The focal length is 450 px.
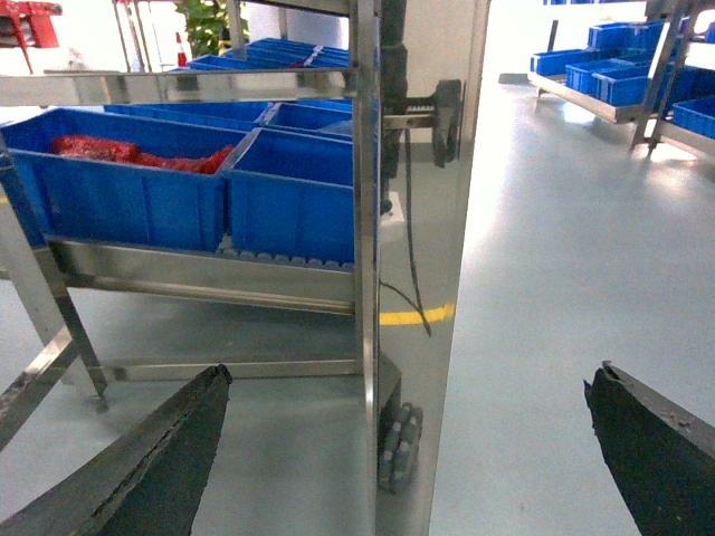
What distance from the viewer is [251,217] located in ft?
2.92

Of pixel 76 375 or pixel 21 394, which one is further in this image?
pixel 76 375

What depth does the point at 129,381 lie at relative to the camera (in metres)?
1.00

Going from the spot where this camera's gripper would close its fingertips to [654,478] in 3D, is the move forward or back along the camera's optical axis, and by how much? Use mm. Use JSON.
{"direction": "back", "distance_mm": 22}

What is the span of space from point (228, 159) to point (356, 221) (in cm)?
32.2

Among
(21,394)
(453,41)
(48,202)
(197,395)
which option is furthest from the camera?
(48,202)

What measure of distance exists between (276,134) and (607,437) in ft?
3.72

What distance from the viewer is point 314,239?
925 mm

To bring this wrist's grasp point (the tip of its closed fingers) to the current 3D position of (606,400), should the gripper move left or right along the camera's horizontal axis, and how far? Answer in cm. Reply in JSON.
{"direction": "right", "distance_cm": 4.1}

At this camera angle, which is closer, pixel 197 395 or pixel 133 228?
pixel 197 395

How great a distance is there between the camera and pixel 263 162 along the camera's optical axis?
1.10 metres

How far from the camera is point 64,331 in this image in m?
0.81

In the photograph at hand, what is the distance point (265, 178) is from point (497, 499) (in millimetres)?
708

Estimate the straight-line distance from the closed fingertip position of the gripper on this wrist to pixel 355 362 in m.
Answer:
0.88

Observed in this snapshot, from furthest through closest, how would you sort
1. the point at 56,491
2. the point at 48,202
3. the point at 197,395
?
1. the point at 48,202
2. the point at 197,395
3. the point at 56,491

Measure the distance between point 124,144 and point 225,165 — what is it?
0.41m

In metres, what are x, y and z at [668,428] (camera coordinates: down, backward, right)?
(0.026, -0.075, 0.051)

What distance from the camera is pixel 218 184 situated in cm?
84.6

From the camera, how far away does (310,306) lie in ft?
3.07

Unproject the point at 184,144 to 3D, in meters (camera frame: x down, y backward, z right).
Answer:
(-0.332, -1.120, -0.454)

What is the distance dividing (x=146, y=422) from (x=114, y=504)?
0.02 meters

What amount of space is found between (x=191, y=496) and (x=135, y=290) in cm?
93.6

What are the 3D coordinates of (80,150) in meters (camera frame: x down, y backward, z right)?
(-0.290, -1.019, -0.651)

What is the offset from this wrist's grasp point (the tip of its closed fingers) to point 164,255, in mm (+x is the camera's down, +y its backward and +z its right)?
(-64, -763, -398)

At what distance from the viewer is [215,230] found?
90.3 centimetres

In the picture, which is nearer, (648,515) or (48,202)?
(648,515)

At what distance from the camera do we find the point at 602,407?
0.308ft
